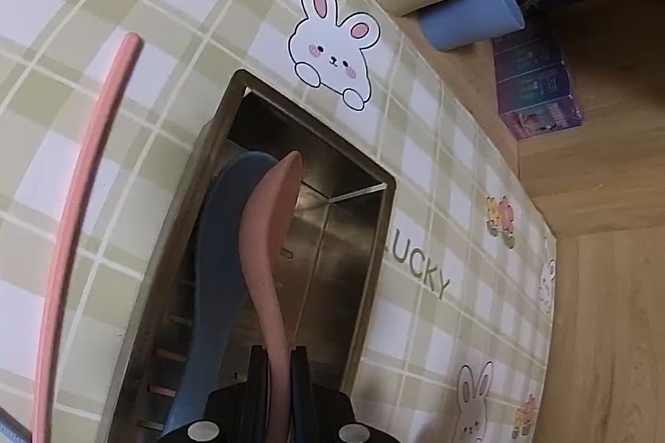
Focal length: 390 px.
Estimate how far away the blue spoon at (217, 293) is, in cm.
14.8
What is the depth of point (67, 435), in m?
0.13
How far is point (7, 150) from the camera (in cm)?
12.2
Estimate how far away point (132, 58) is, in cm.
15.3
